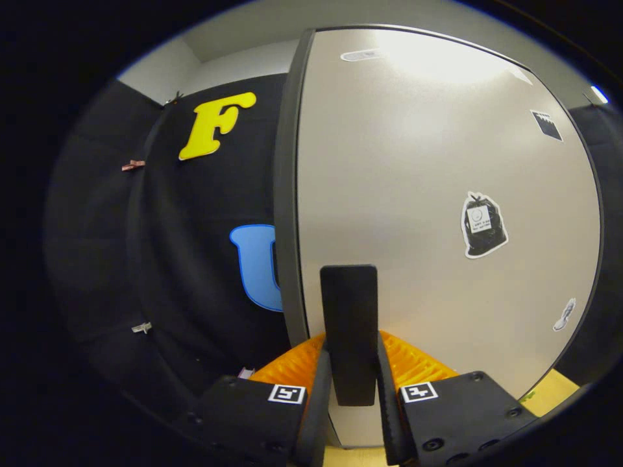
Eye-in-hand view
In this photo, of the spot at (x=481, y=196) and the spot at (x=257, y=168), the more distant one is the spot at (x=257, y=168).
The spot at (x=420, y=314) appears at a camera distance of 0.124 m.
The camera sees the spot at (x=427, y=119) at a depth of 0.117 m.
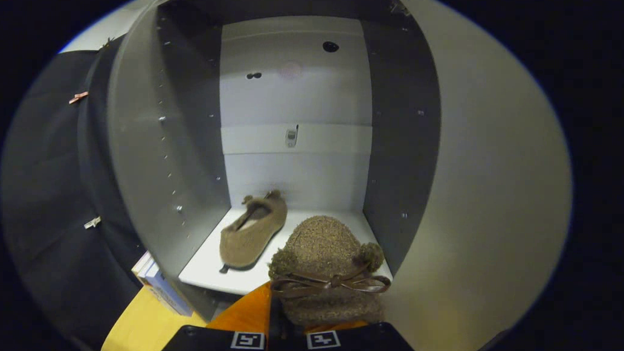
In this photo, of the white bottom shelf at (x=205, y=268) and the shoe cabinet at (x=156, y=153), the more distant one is the white bottom shelf.
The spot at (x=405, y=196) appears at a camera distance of 0.258 m.
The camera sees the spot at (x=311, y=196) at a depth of 0.478 m.
